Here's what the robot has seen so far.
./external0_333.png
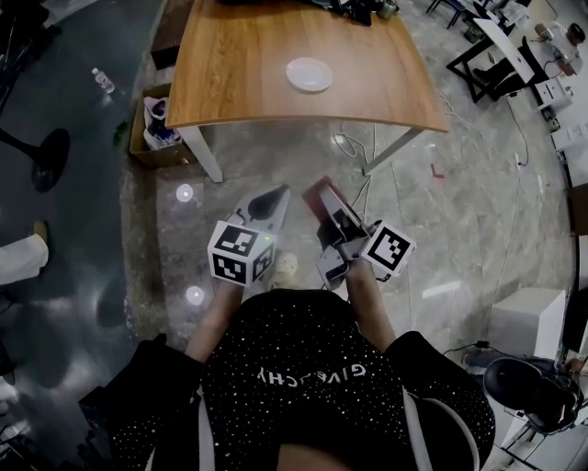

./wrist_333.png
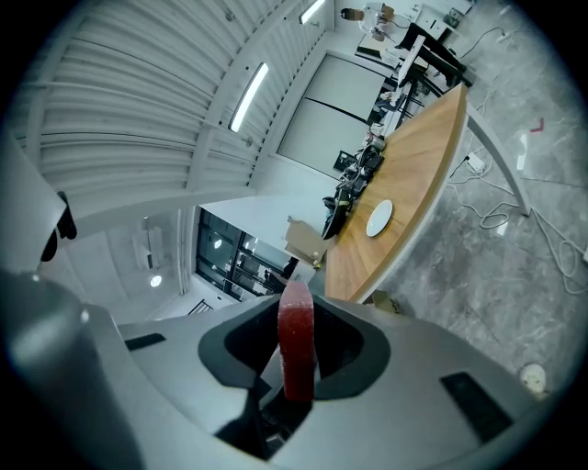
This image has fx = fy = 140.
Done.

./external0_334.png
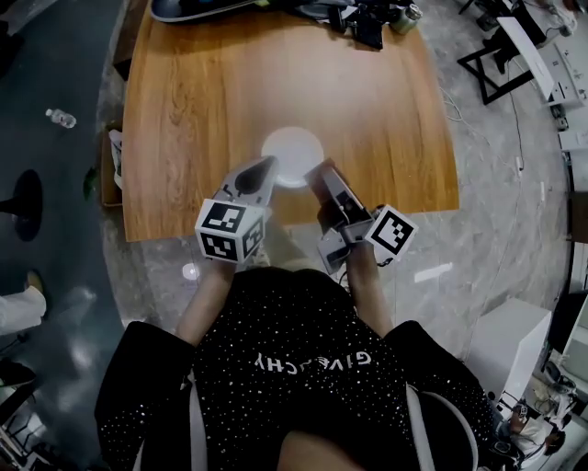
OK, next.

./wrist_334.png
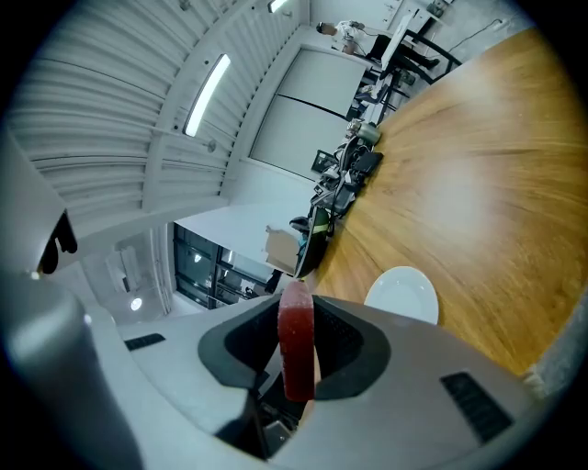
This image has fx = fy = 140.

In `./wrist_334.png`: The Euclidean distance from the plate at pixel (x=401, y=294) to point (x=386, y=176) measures 1.1 feet.
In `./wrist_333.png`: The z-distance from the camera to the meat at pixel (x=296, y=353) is 0.2 feet.
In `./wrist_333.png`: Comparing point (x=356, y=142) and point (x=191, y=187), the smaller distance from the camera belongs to point (x=191, y=187).
